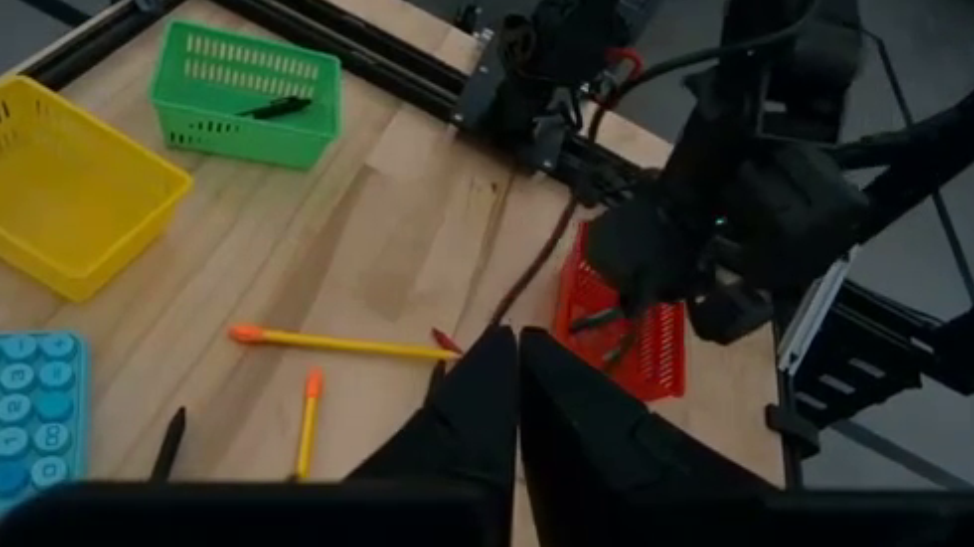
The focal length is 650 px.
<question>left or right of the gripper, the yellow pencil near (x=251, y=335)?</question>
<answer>Left, that's it.</answer>
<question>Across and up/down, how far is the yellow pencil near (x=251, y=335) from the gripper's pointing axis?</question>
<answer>Move the gripper 0.166 meters left and 0.159 meters down.</answer>
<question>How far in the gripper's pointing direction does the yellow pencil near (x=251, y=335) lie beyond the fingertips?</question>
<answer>0.319 meters forward.</answer>
